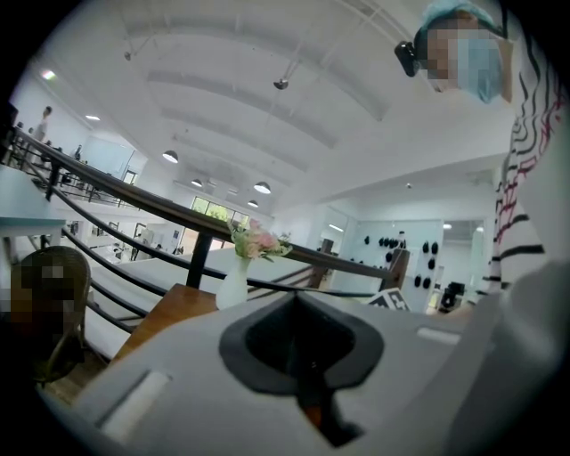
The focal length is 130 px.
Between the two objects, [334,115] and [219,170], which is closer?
[334,115]

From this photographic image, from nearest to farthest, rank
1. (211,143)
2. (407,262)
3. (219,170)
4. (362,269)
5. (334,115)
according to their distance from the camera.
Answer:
(362,269) < (407,262) < (334,115) < (211,143) < (219,170)

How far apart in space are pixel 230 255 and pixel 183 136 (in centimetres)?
541.5

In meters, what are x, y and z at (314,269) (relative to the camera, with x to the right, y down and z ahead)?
(0.505, 0.894, 2.732)

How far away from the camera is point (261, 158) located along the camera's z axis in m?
4.767

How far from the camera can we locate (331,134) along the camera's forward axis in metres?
3.363

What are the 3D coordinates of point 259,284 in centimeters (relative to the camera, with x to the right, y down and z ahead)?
(-16.7, 31.0, 67.9)

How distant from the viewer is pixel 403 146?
65.82 inches

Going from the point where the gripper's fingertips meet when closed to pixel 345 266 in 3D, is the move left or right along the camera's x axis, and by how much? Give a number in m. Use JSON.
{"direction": "right", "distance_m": 0.375}

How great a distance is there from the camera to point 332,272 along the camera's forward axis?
12.008 feet

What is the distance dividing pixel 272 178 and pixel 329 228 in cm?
321.8

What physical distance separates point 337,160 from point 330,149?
0.752 m

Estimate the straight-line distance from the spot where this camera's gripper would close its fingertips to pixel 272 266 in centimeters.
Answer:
229.8

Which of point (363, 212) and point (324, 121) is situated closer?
point (324, 121)

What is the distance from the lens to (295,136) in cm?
367.5

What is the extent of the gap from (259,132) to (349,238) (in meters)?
4.931

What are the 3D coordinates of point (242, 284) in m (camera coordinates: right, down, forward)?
(-0.164, 0.197, 0.424)

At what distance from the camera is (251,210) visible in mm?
6311

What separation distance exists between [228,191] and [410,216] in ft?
23.834

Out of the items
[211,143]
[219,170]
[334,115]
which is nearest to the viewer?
[334,115]

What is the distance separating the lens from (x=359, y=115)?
245.5 centimetres

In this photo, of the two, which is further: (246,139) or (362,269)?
(246,139)

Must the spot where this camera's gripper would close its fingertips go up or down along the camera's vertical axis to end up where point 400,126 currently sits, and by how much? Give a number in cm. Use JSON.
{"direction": "up", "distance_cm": 197.0}

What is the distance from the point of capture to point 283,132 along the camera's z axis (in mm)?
3601

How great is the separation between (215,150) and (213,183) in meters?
1.690

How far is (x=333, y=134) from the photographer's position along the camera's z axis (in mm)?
3308

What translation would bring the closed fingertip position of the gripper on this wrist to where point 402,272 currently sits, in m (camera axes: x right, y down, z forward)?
(1.447, 0.550, 1.305)
